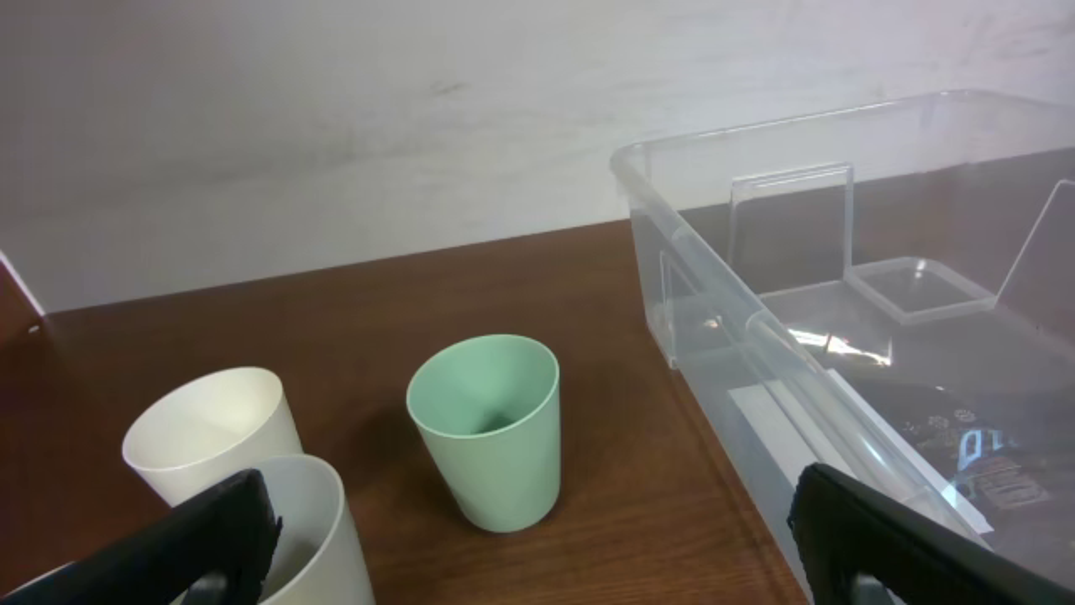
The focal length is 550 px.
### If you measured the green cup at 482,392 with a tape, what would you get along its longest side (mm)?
It's about 101 millimeters long.

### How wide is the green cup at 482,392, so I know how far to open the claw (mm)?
Maybe 65 millimeters.

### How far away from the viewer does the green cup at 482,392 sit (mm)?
It's roughly 316 millimeters from the lens.

